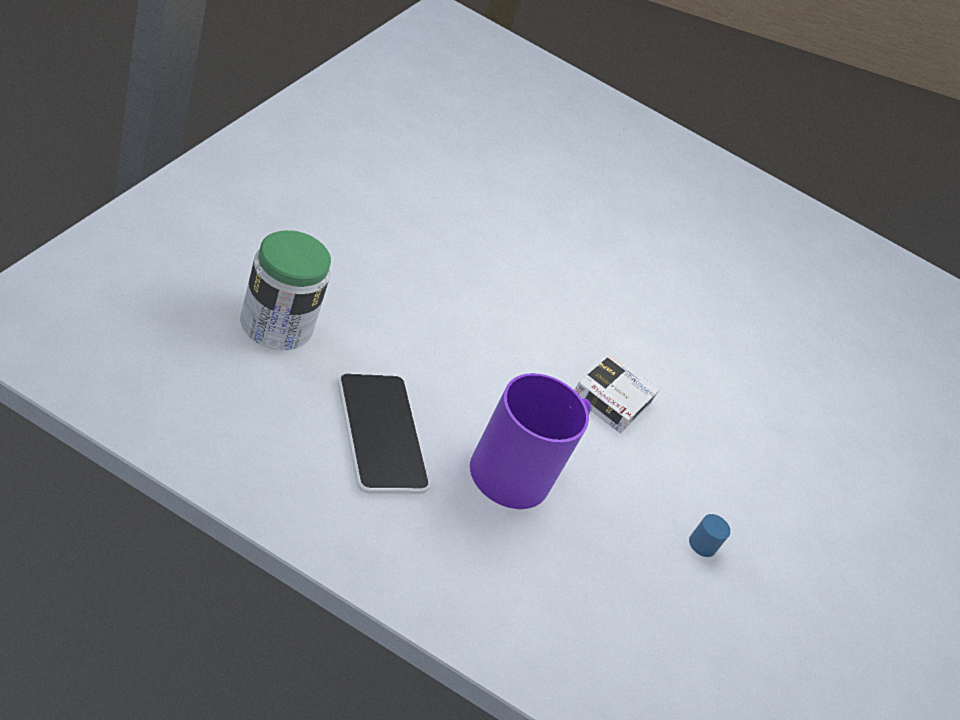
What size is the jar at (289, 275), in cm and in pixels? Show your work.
True size ≈ 12.7 cm
Endpoints: (271, 348), (300, 232)
Size in pixels = √((300 - 271)² + (348 - 232)²) = 120 px
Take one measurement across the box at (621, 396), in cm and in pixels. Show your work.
True size ≈ 7.5 cm
Endpoints: (594, 369), (639, 414)
Size in pixels = √((639 - 594)² + (414 - 369)²) = 64 px
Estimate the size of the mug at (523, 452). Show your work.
True size ≈ 14.1 cm
Endpoints: (498, 503), (560, 380)
Size in pixels = √((560 - 498)² + (503 - 380)²) = 138 px
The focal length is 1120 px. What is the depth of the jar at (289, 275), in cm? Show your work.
Distance = focal length · true size / size in pixels = 1120 · 12.7 / 120 = 118.5 cm
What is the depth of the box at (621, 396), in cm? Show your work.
Distance = focal length · true size / size in pixels = 1120 · 7.5 / 64 = 131.2 cm
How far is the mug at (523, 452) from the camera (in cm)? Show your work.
Distance = focal length · true size / size in pixels = 1120 · 14.1 / 138 = 114.4 cm
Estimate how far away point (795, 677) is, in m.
1.121
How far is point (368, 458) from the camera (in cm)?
113.1
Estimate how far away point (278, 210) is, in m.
1.367
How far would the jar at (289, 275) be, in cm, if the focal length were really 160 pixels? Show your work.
Distance = focal length · true size / size in pixels = 160 · 12.7 / 120 = 16.9 cm
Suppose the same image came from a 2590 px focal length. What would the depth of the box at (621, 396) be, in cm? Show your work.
Distance = focal length · true size / size in pixels = 2590 · 7.5 / 64 = 303.5 cm
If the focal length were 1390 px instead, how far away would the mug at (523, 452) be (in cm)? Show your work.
Distance = focal length · true size / size in pixels = 1390 · 14.1 / 138 = 142.0 cm
